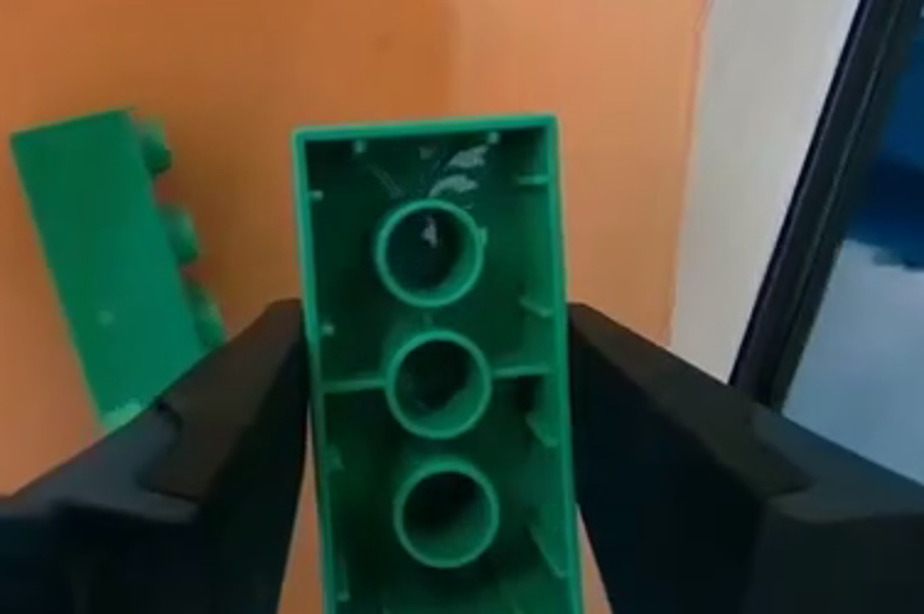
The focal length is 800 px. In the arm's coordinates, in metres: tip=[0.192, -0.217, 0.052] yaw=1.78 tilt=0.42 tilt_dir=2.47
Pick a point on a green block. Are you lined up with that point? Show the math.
Green block: pixel (436, 249)
Spot straight below the gripper: (440, 344)
Offset right in the image: about -0.003 m
Offset up in the image: about 0.015 m
Image right, in the arm's axes = (cos(yaw), sin(yaw)) = (cos(1.78), sin(1.78)) = (-0.208, 0.978)
Image up, in the arm's axes = (-sin(yaw), cos(yaw)) = (-0.978, -0.208)
Move = offset right * image right + offset up * image up = -0.003 * (-0.208, 0.978) + 0.015 * (-0.978, -0.208) = (-0.014, -0.006) m
New position = tip + move = (0.192, -0.217) + (-0.014, -0.006) = (0.178, -0.223) m
Length of the move = sqrt((-0.014)^2 + (-0.006)^2) = 0.015 m
Lined up (within 0.02 m)? 0.015 < 0.02, so yes
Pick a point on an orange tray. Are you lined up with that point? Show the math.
Orange tray: pixel (165, 28)
Spot straight below the gripper: (440, 344)
Offset right in the image: about -0.030 m
Offset up in the image: about 0.050 m
Image right, in the arm's axes = (cos(yaw), sin(yaw)) = (cos(1.78), sin(1.78)) = (-0.208, 0.978)
Image up, in the arm's axes = (-sin(yaw), cos(yaw)) = (-0.978, -0.208)
Move = offset right * image right + offset up * image up = -0.030 * (-0.208, 0.978) + 0.050 * (-0.978, -0.208) = (-0.043, -0.040) m
New position = tip + move = (0.192, -0.217) + (-0.043, -0.040) = (0.149, -0.257) m
Length of the move = sqrt((-0.043)^2 + (-0.040)^2) = 0.059 m
Lined up (within 0.02 m)? 0.059 >= 0.02, so no
